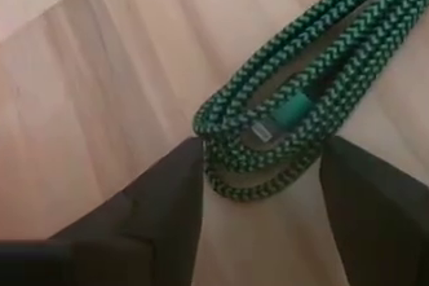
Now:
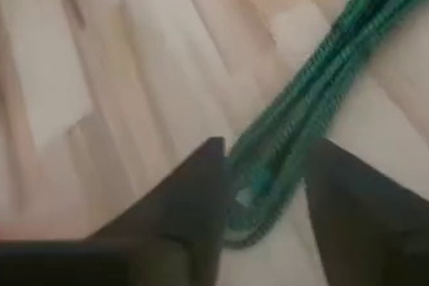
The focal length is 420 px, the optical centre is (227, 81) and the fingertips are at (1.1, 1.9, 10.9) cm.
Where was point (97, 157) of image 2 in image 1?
[89, 50]
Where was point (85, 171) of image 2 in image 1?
[72, 68]
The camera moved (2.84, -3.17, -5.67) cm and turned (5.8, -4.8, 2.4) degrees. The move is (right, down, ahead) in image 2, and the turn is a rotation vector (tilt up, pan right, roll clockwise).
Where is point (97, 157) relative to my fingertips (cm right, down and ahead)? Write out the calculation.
Match in image 1: (89, 50)
Lens distortion: small
With the camera's turn undone = (89, 50) rotated by (-5.8, 4.8, -2.4) degrees = (127, 98)
Parallax in y = 98 − 157 = -59 px
Pixels from centre = 98 − 81 = 17 px
Depth = (focal length × move down − pixels from centre × move ahead) / parallax = (420 × (-3.17) − 17 × (-5.67)) / (-59) = (-1331.4 − (-96.39)) / (-59) = -1235.01 / (-59) = 20.9 cm
Right of the camera = (x − centre x) × depth / focal length = (97 − 227) × 20.9 / 420 = -6.5 cm
Down from the camera = (y − centre y) × depth / focal length = (157 − 81) × 20.9 / 420 = 3.8 cm
Offset = (right, down, depth) − fingertips = (-6.5, 3.8, 20.9) − (1.1, 1.9, 10.9) = (-7.6, 1.9, 10.0) cm
Would the fingertips close on that exact spot? no
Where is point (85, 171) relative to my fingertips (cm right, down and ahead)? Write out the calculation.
Match in image 1: (72, 68)
Lens distortion: small
With the camera's turn undone = (72, 68) rotated by (-5.8, 4.8, -2.4) degrees = (111, 116)
Parallax in y = 116 − 171 = -55 px
Pixels from centre = 116 − 81 = 35 px
Depth = (focal length × move down − pixels from centre × move ahead) / parallax = (420 × (-3.17) − 35 × (-5.67)) / (-55) = (-1331.4 − (-198.45)) / (-55) = -1132.95 / (-55) = 20.6 cm
Right of the camera = (x − centre x) × depth / focal length = (85 − 227) × 20.6 / 420 = -7.0 cm
Down from the camera = (y − centre y) × depth / focal length = (171 − 81) × 20.6 / 420 = 4.4 cm
Offset = (right, down, depth) − fingertips = (-7.0, 4.4, 20.6) − (1.1, 1.9, 10.9) = (-8.1, 2.5, 9.7) cm
Would the fingertips close on that exact spot? no
